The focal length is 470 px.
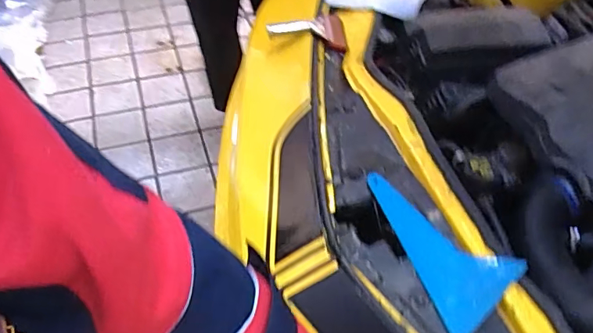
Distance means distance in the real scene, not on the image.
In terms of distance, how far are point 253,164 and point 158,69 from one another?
882 millimetres

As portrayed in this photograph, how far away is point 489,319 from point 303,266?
25.3 centimetres

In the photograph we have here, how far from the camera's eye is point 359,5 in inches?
44.59

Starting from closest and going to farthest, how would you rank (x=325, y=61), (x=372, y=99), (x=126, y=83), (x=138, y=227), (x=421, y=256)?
(x=138, y=227), (x=421, y=256), (x=372, y=99), (x=325, y=61), (x=126, y=83)

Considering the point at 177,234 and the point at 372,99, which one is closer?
the point at 177,234

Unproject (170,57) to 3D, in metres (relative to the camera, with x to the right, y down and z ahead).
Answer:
(-0.676, -0.576, 2.554)

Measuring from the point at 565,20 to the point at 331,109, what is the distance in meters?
0.611

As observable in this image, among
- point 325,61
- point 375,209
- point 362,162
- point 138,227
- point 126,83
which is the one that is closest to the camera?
point 138,227

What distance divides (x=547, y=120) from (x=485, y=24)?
0.994ft

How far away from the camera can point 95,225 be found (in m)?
0.248

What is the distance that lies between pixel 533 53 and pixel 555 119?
209mm

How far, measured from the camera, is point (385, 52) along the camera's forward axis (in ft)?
3.500

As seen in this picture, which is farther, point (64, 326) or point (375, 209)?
point (375, 209)

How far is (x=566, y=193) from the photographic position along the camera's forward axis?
0.783 m

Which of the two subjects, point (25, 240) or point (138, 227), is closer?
point (25, 240)

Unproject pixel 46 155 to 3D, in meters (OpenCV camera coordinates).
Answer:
(-0.122, -0.005, 0.226)

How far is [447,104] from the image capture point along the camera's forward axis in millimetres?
1074

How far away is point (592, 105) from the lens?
83.5 cm

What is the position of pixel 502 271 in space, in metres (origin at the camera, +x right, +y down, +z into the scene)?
(0.261, 0.135, 0.598)

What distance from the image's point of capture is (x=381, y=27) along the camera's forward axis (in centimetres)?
105.7

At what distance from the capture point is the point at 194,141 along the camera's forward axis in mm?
2081

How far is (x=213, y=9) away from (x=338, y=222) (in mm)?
1265

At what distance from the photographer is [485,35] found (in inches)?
40.41
